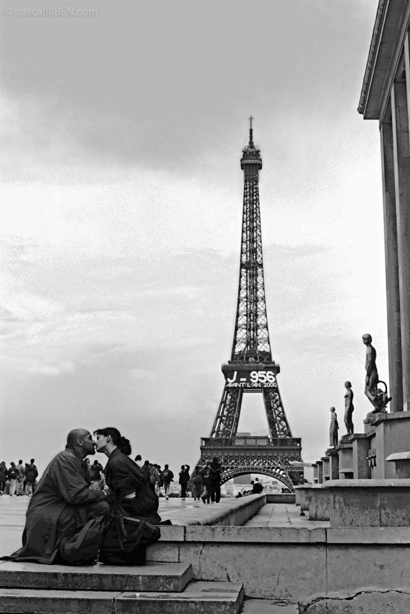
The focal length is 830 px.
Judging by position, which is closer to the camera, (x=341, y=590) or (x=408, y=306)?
(x=341, y=590)

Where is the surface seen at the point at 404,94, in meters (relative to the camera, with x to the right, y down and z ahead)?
(6.30, -6.72, 26.24)

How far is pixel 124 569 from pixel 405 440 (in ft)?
36.3

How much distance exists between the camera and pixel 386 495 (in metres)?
8.95

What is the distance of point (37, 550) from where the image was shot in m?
8.10

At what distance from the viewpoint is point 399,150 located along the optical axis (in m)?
25.3

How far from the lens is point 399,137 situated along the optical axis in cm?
2558

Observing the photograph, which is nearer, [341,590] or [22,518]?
[341,590]

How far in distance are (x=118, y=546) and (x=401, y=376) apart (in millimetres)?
19212

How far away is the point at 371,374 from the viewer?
72.7 ft

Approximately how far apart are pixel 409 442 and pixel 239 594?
35.0ft

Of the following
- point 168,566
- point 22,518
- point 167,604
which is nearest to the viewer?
point 167,604

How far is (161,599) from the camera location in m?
6.98

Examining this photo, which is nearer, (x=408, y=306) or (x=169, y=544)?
(x=169, y=544)

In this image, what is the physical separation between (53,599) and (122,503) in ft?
5.08

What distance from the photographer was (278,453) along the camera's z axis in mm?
77870

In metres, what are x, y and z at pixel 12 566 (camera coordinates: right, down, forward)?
(-1.80, 2.43, 7.76)

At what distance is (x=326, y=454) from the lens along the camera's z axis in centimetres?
3837

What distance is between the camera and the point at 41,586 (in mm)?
7394

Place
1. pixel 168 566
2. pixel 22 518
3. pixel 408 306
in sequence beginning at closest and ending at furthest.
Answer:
pixel 168 566 → pixel 22 518 → pixel 408 306

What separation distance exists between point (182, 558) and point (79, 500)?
47.9 inches

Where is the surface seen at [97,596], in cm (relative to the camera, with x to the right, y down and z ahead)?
(-92, 247, 706)

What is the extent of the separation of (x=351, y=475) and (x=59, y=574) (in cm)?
1991
